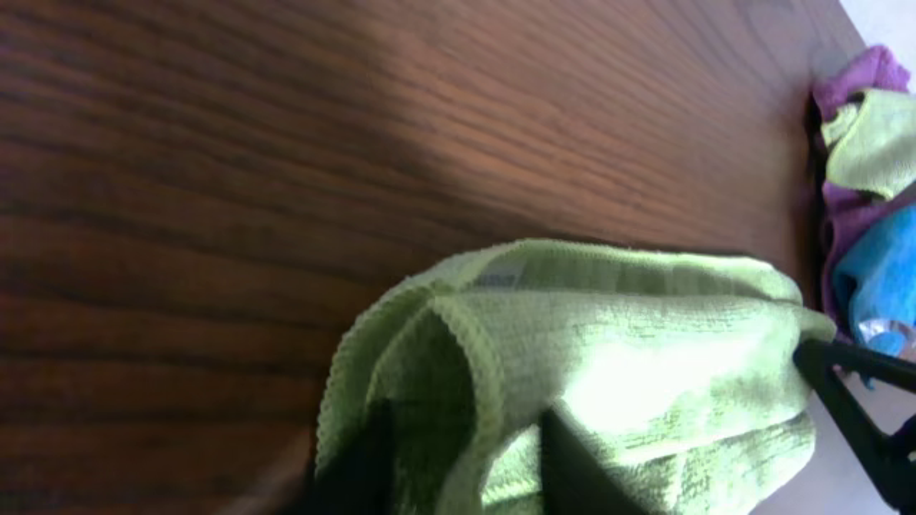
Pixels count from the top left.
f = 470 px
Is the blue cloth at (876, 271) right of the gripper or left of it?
right
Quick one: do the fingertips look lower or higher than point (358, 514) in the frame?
higher
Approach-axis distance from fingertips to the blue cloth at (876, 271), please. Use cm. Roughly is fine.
roughly 21 centimeters
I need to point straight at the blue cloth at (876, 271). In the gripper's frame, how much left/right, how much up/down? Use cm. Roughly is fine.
right 28 centimeters / down 7 centimeters
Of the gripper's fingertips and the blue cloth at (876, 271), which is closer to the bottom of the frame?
the gripper's fingertips
